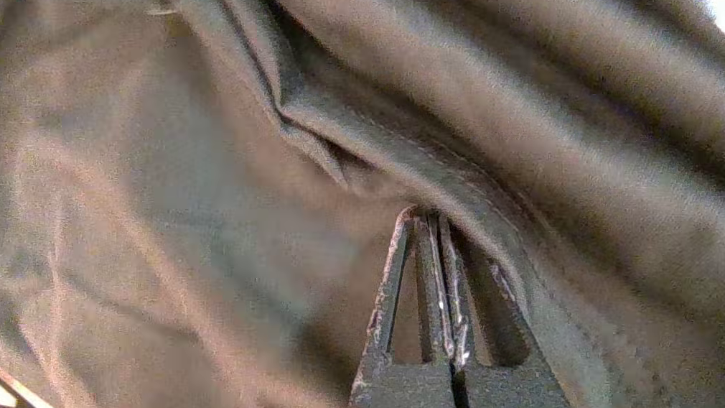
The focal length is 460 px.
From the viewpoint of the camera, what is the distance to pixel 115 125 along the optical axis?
7.00 inches

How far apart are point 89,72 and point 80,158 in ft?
0.106

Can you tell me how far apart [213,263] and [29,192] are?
9.1cm

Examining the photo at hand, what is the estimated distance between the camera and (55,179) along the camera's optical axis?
7.51 inches

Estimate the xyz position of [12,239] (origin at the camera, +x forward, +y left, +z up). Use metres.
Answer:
(0.206, 0.148, -0.015)

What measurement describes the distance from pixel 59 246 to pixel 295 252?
0.343 ft

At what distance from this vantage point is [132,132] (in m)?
0.176

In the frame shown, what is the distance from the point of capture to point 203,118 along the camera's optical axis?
0.554ft

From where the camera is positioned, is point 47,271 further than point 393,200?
Yes

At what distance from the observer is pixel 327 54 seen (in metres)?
0.143

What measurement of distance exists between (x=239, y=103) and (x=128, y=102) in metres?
0.045

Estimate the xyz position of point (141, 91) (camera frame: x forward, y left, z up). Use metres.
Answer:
(0.174, 0.079, 0.041)

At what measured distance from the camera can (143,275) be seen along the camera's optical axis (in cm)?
18.0

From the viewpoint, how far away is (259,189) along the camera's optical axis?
0.164m

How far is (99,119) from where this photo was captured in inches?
7.09

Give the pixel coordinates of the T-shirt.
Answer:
[581,193]
